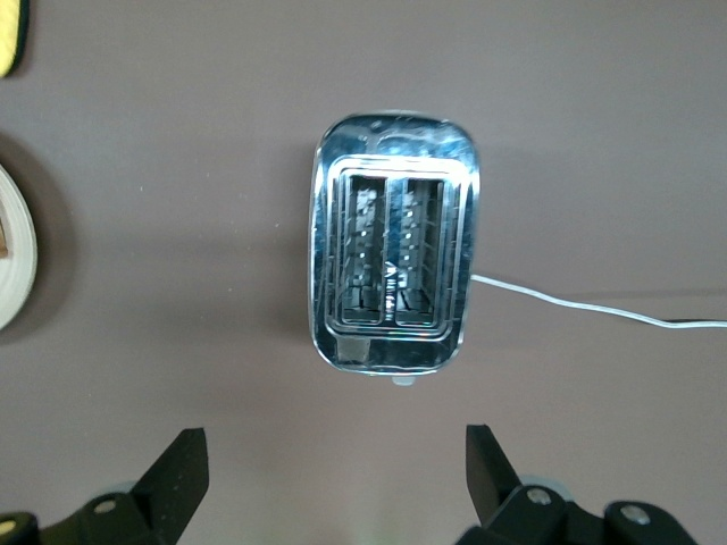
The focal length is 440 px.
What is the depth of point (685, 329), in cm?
60.9
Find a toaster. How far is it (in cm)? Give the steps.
Location: (393, 273)
Edges: (380, 373), (401, 114)
Size in pixels = sqrt((401 - 380)**2 + (373 - 114)**2) = 260 px
Physical size ~ 24.2 cm
Depth = focal length * physical size / size in pixels = 440 * 24.2 / 260 = 41.0 cm
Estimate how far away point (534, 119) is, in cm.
55.5
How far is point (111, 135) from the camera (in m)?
0.55
